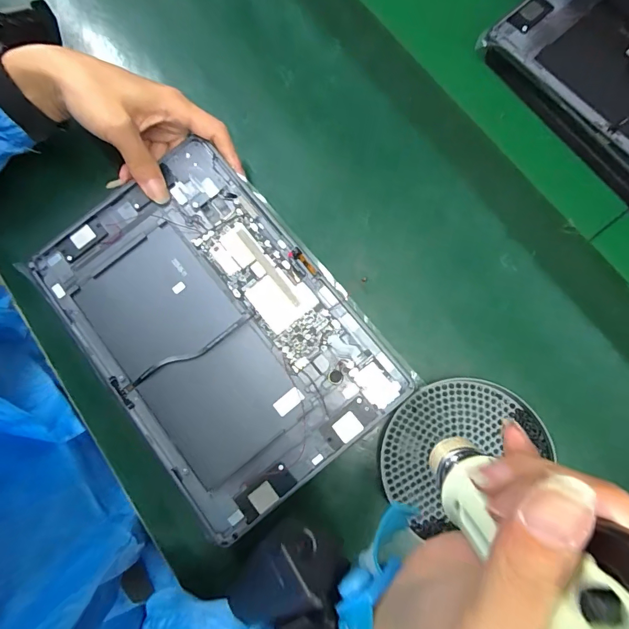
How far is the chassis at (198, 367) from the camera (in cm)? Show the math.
Edge pixels: (102, 202), (322, 470)
Actual span ≈ 25.0 cm
Span in the image = sqrt((322 - 102)^2 + (470 - 202)^2) = 347 px
Focal length ≈ 420 px
Distance = focal length * actual span / span in the image = 420 * 25.0 / 347 = 30.3 cm
